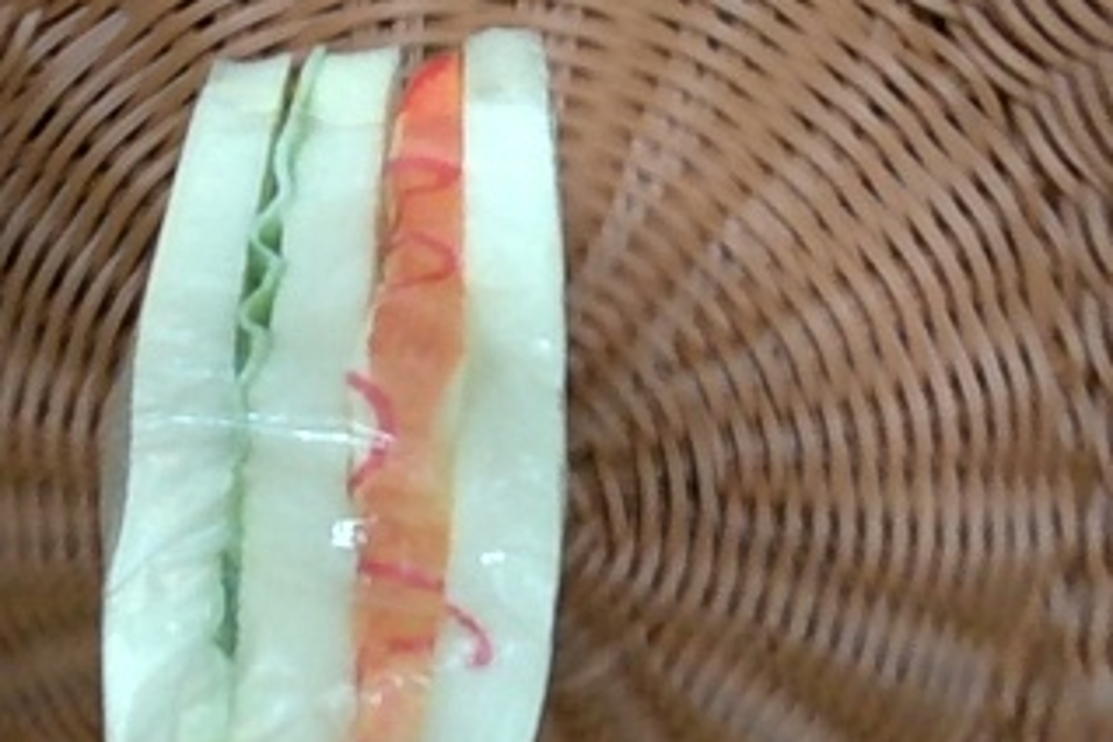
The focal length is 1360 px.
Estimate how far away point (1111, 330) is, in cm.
23.1
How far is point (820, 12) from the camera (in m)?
0.23
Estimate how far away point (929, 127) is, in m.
0.23
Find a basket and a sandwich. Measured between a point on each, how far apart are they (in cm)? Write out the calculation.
Basket: pixel (974, 246), depth ≈ 23.2 cm
Sandwich: pixel (348, 600), depth ≈ 14.3 cm
Gap in the image plane ≈ 11.3 cm
Depth gap = 23.2 − 14.3 = 8.9 cm
Total distance = √(gap in the image plane² + depth gap²) = √(11.3² + 8.9²) = 14.4 cm
